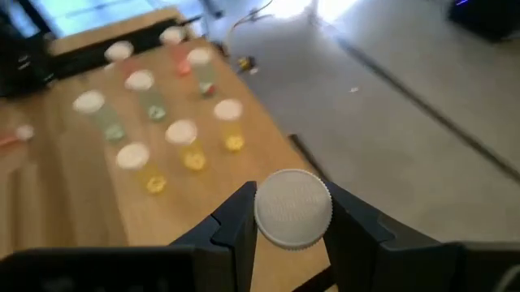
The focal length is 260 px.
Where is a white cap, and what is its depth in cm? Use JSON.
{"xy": [293, 199], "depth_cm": 8.5}
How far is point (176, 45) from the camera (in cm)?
34.9
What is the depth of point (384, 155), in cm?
147.4
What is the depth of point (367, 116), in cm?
164.3
